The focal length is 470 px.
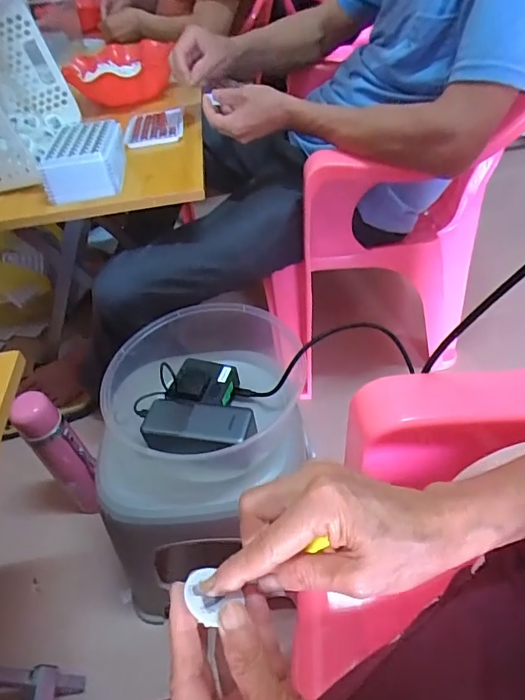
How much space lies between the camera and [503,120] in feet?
1.952

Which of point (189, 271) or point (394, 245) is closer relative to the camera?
point (189, 271)

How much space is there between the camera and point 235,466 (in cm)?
55.6

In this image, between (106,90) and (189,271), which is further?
(106,90)

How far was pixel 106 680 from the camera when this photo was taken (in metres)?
0.748

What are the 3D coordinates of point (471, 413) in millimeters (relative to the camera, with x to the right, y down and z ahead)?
(154, 47, 350)

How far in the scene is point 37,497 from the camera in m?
0.904

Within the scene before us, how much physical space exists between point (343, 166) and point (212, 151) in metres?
0.434

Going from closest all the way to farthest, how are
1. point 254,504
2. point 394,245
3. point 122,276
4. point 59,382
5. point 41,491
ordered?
point 254,504 → point 122,276 → point 394,245 → point 41,491 → point 59,382

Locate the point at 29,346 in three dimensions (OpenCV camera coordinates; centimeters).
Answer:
(-60.0, -1.0, 122.4)

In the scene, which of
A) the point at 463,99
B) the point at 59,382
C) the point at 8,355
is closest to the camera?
the point at 8,355

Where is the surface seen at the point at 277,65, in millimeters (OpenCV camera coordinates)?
(28, -531, 884)

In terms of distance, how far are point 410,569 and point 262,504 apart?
3.28 inches

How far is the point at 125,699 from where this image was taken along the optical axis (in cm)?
74.4

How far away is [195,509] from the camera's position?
1.774 ft

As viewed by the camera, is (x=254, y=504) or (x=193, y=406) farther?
(x=193, y=406)

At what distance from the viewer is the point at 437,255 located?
830 mm

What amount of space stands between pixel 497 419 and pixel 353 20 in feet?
2.722

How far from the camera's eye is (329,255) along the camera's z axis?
2.629 feet

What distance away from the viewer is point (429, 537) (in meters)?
0.241

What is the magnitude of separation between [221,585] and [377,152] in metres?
0.574

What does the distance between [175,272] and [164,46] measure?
1.821 feet

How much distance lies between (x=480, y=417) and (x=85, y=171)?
0.556 m
